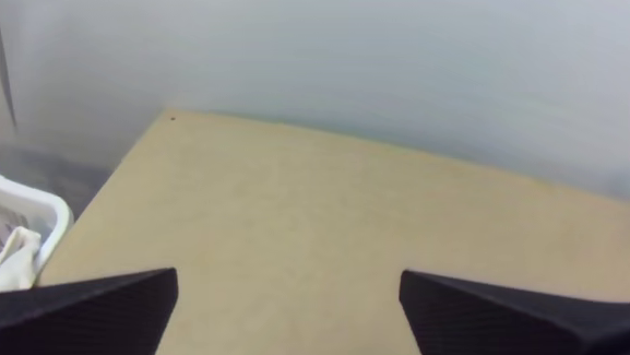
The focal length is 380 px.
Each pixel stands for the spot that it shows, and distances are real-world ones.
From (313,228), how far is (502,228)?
0.241 m

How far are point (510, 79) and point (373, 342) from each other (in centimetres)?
39.9

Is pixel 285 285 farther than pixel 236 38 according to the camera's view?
No

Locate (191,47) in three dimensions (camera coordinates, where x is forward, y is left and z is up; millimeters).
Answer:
(478, 168, 181)

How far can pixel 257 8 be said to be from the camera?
44.0cm

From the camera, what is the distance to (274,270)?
1.145 feet

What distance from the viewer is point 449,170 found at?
50.6 centimetres

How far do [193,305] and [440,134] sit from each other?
1.348 ft

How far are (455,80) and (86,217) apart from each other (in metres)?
0.498

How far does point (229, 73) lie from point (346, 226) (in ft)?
0.881

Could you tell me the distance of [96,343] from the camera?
0.060 metres

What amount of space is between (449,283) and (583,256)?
46.9cm

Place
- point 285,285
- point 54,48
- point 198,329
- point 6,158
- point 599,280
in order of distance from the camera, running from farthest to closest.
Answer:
point 6,158, point 54,48, point 599,280, point 285,285, point 198,329

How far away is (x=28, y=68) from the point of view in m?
0.515

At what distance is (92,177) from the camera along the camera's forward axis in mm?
654

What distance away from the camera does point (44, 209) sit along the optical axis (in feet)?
1.237

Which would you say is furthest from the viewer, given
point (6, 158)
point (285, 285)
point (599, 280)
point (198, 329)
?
point (6, 158)

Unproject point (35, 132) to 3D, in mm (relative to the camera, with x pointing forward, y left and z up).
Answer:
(605, 561, 94)

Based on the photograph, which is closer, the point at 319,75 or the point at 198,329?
the point at 198,329

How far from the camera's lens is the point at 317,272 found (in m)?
0.353

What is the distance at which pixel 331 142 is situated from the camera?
0.523 meters

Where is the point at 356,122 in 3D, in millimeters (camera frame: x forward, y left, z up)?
(539, -60, 79)

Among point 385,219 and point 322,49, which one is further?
point 322,49
